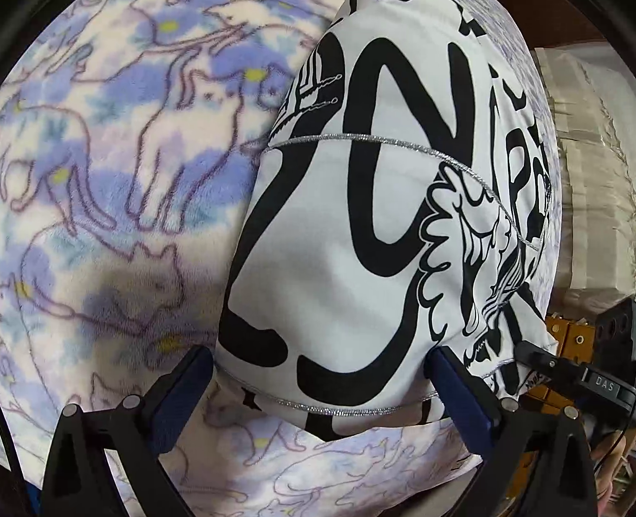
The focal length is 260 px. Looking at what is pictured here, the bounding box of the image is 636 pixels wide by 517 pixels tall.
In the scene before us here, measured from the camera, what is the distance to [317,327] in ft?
0.28

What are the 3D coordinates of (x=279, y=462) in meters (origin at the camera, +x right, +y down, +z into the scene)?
(-0.025, 0.129, 0.125)

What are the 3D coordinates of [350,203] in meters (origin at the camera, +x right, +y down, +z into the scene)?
(0.011, -0.020, 0.090)

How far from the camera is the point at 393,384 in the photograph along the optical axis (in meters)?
0.09

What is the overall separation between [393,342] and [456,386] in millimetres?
30

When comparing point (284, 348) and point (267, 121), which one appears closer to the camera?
point (284, 348)

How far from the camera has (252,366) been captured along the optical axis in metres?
0.09

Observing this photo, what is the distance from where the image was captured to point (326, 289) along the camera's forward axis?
8.7cm

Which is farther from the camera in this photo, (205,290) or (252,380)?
(205,290)

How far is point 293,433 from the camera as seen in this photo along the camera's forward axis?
129 mm

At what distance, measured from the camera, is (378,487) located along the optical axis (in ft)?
0.57

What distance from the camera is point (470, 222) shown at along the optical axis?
10.5 cm

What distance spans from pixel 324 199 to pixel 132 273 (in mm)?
88

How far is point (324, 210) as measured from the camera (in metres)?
0.09

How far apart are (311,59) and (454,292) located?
14.2 centimetres

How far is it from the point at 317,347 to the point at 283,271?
0.096ft

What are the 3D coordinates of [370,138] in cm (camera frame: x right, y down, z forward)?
(2.0, -4.7, 9.2)

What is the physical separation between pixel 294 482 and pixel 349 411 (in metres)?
0.11

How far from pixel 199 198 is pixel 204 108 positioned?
0.152 ft

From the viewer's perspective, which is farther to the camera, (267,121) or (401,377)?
(267,121)

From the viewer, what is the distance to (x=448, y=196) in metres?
0.10
